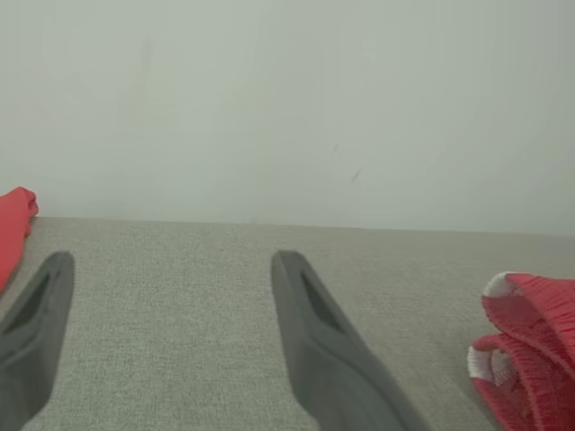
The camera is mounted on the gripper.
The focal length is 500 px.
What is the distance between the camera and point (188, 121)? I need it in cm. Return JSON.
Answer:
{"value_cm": 58.1}
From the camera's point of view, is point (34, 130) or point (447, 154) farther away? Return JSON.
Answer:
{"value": "point (447, 154)"}
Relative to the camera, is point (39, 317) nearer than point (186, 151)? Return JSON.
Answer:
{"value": true}
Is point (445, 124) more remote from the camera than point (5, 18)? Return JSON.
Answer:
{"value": true}
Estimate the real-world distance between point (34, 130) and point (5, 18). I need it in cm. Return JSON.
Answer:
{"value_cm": 12.4}
